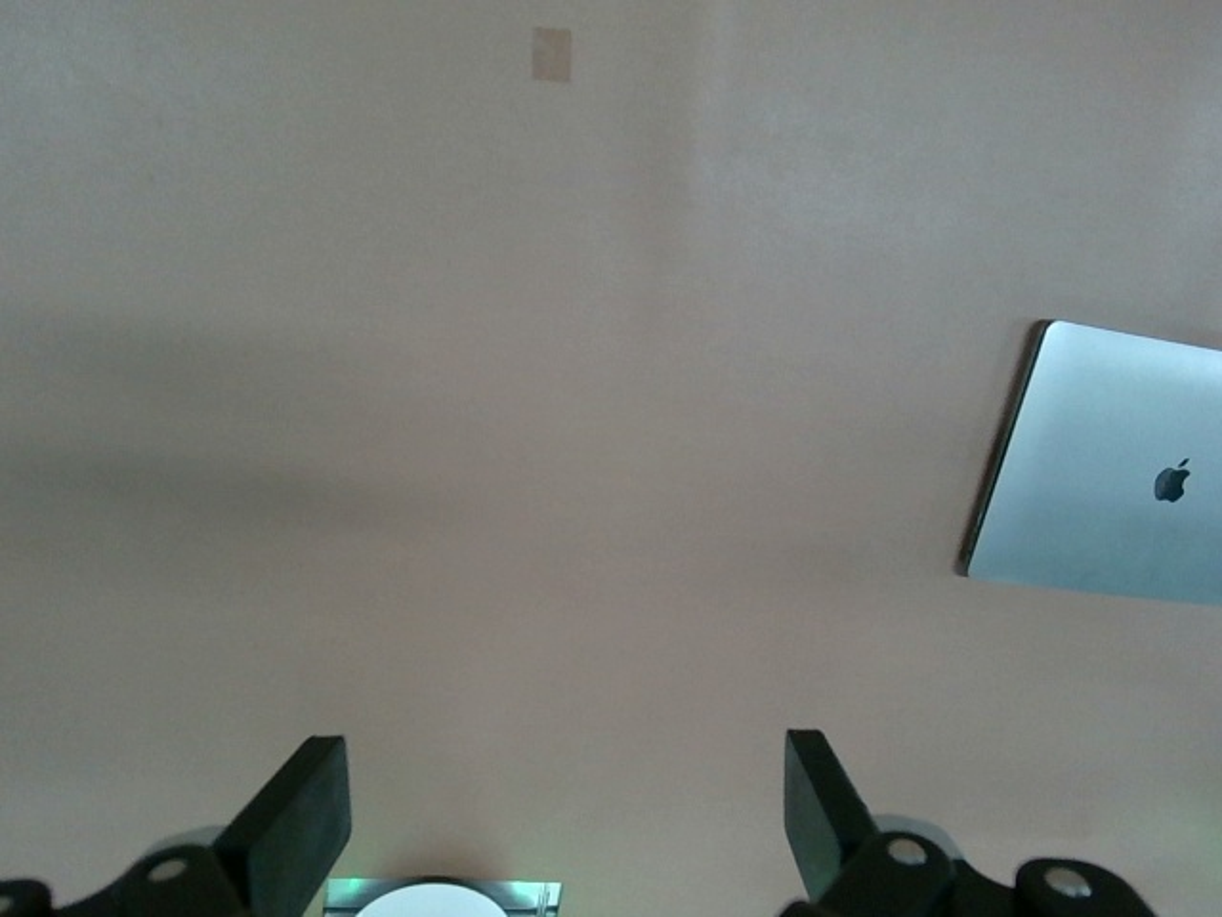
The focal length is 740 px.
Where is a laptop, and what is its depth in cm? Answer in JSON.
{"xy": [1100, 497], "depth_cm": 59.1}
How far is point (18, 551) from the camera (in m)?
0.493
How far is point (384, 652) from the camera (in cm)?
55.2
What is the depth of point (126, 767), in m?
0.552
